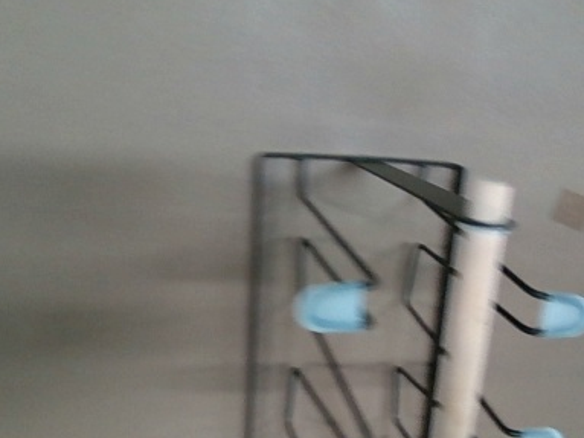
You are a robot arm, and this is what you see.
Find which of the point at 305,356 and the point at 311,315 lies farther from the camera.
point at 305,356
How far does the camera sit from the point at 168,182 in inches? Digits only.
14.3
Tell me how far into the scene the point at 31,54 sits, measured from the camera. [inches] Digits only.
13.3
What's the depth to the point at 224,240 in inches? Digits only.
14.8
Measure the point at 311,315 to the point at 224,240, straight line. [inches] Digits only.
6.3
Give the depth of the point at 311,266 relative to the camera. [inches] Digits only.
15.2
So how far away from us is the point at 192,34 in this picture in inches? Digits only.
13.6
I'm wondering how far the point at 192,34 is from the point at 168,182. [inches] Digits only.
3.4
